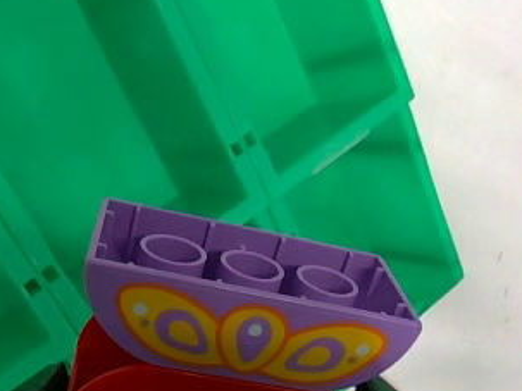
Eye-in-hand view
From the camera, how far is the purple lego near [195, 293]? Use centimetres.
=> 10.9cm
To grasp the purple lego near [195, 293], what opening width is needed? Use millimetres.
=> 29mm
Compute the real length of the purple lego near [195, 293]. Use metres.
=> 0.058m
